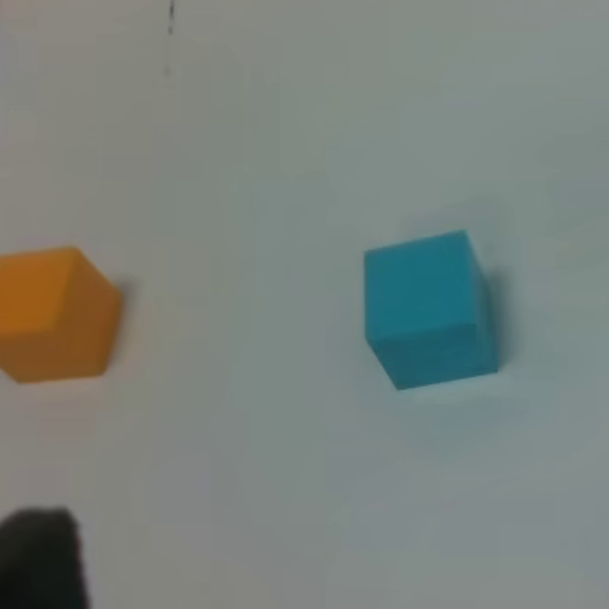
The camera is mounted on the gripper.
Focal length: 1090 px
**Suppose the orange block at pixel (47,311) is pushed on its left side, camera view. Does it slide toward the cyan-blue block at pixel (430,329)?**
yes

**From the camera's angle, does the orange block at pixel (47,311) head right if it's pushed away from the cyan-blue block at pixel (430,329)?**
no

